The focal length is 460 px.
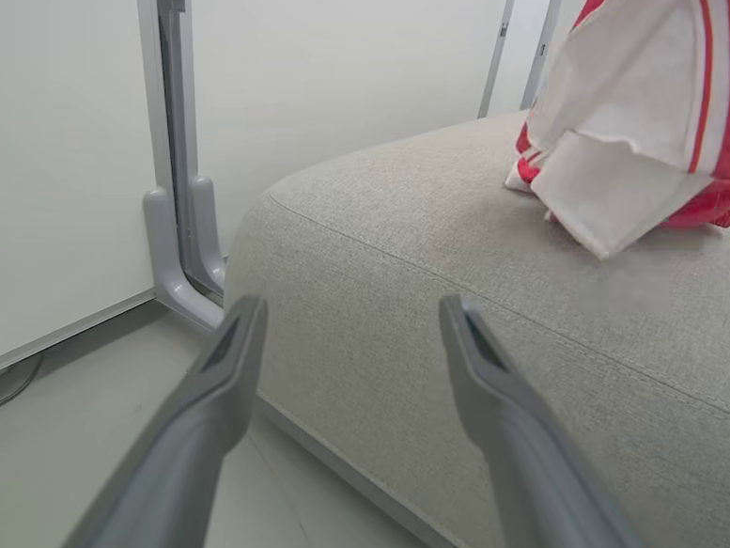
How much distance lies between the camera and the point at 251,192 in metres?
0.83

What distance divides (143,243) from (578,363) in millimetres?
621

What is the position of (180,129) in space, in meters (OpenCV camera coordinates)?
(-0.267, -0.210, 0.664)

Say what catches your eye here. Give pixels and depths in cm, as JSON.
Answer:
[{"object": "seat", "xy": [613, 347], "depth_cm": 29.0}]

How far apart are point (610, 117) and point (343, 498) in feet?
1.59

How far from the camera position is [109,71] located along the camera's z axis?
0.55 m

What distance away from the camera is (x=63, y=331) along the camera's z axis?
2.076ft

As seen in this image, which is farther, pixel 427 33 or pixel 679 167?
pixel 427 33

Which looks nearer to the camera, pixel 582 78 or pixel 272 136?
pixel 582 78

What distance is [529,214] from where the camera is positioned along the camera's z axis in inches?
15.62

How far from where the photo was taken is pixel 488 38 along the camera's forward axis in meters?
1.34

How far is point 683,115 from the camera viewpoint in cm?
27.3

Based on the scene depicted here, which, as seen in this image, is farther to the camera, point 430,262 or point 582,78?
point 430,262

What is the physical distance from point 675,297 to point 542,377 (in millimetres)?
114

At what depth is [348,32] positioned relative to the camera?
2.805ft

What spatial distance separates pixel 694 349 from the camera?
11.11 inches

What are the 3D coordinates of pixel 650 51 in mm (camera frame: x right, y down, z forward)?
(175, -136, 273)
